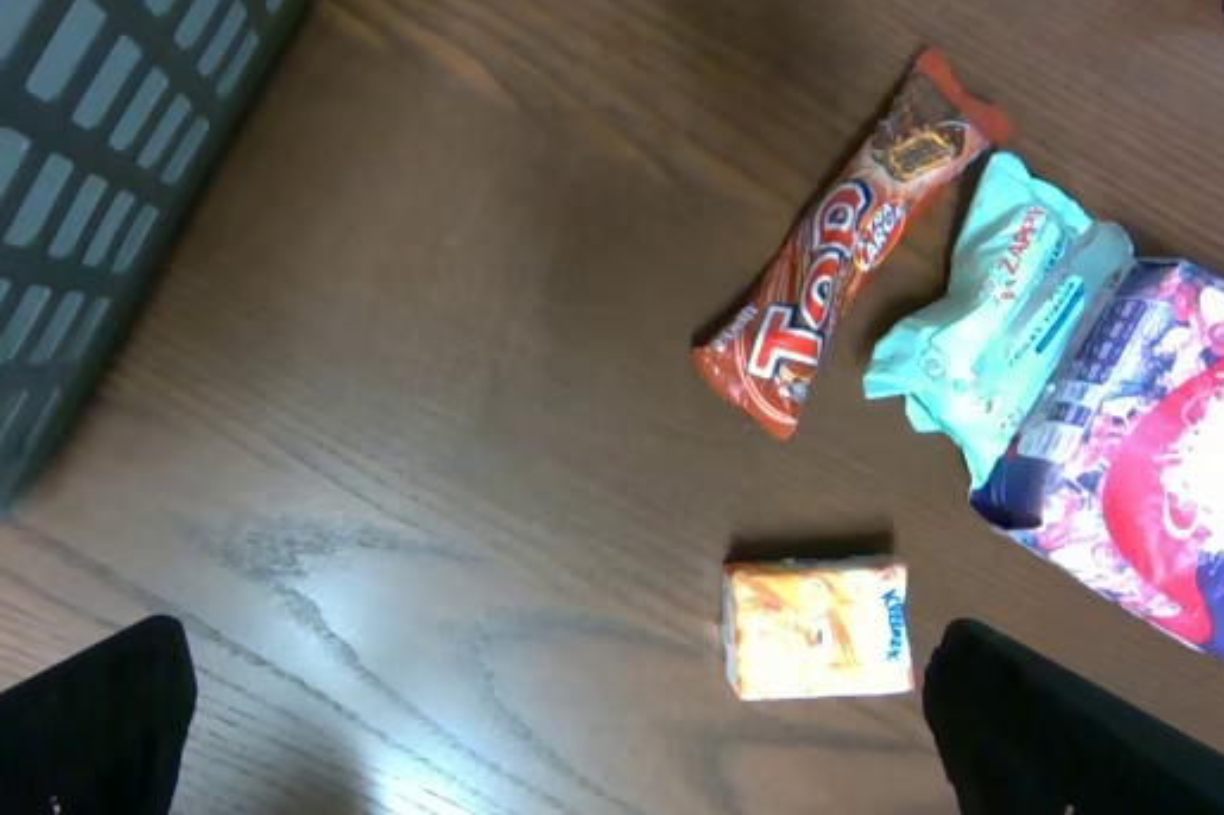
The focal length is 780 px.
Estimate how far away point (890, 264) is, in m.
0.342
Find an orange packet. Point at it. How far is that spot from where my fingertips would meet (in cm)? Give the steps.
Where the fingertips would meet: pixel (550, 663), depth ≈ 9.5 cm
Orange packet: pixel (939, 127), depth ≈ 32.2 cm
Ahead = object depth − fingertip depth = 32.2 − 9.5 = 22.7 cm
Right of the fingertips ≈ 16.2 cm
Down from the fingertips ≈ -14.4 cm
Total distance = √(ahead² + right² + down²) = √(22.7² + 16.2² + (-14.4)²) = 31.4 cm
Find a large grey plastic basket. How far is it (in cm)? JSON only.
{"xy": [20, 89], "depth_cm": 17.6}
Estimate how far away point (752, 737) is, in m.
0.336
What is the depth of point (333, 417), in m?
0.325
